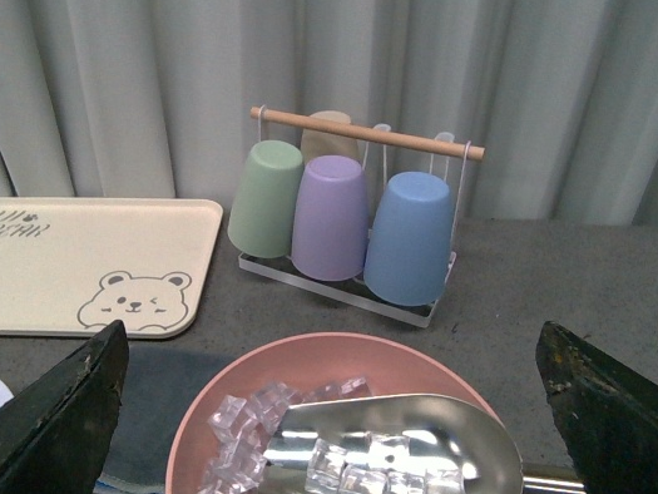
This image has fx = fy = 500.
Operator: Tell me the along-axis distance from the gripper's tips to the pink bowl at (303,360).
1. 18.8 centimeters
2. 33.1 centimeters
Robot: 1.
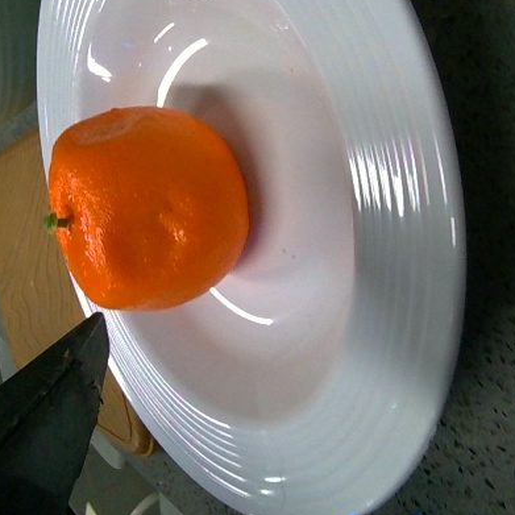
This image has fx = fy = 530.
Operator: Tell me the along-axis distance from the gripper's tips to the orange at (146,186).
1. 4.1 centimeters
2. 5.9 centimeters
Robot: 2.
